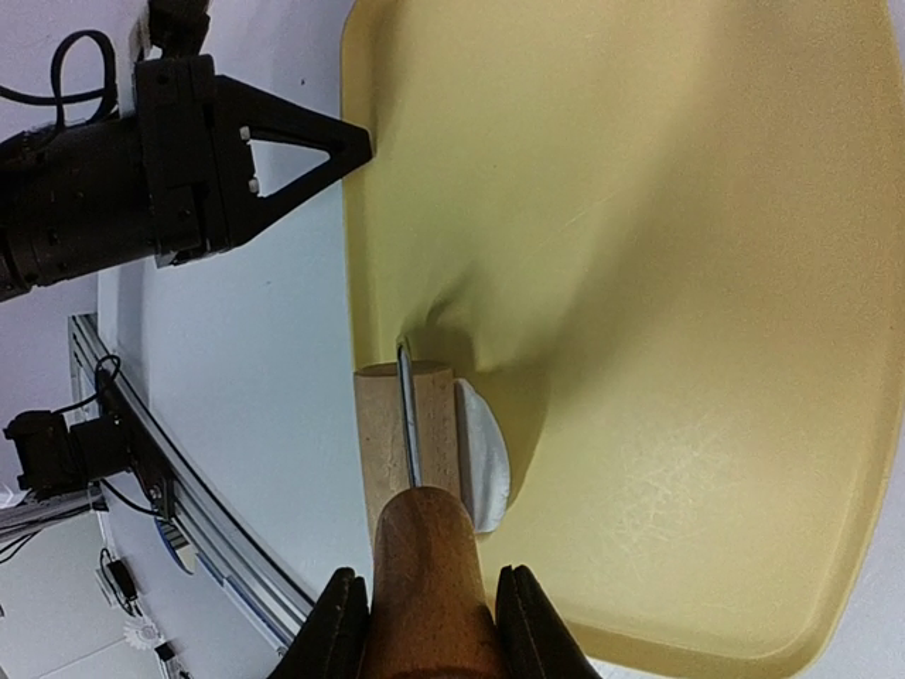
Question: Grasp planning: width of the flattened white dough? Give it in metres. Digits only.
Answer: 0.019

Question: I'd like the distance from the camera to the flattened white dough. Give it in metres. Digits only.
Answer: 0.183

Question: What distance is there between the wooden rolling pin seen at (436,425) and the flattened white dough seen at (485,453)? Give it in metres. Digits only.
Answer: 0.024

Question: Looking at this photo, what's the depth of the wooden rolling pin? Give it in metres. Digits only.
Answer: 0.175

